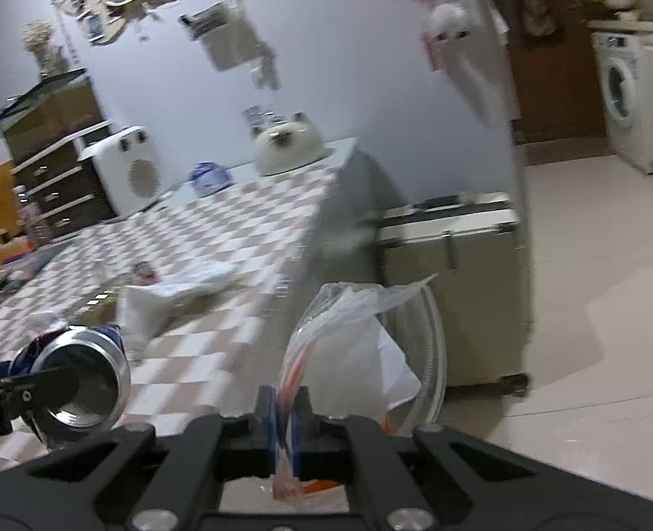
farther from camera: pixel (504, 516) than pixel (55, 205)?
A. No
B. Yes

A.

I'd like the distance from the camera to pixel (536, 282).
A. 0.779 m
B. 3.219 m
C. 1.584 m

C.

Camera-to-pixel (30, 216) range?
A. 0.140 m
B. 0.569 m
C. 1.147 m
D. 0.282 m

C.

Give me the direct distance from pixel (536, 282) to pixel (441, 161).
A. 0.197 m
B. 0.394 m
C. 0.098 m
D. 0.787 m

D.

Compute the depth of pixel (598, 36) in camera coordinates.
A. 7.773 m
B. 2.111 m
C. 4.050 m

B.

Distance of pixel (441, 161) from the lens?
A. 1.107 m
B. 0.523 m
C. 0.117 m
D. 0.247 m

A.

Tell me how far into the scene pixel (352, 235) sits, measured from the camera.
A. 0.857 m
B. 4.454 m
C. 1.485 m
D. 2.572 m

A.

How distant is pixel (598, 36) from pixel (30, 216)?
A. 10.169 m
B. 5.668 m
C. 18.246 m
D. 3.159 m

D.

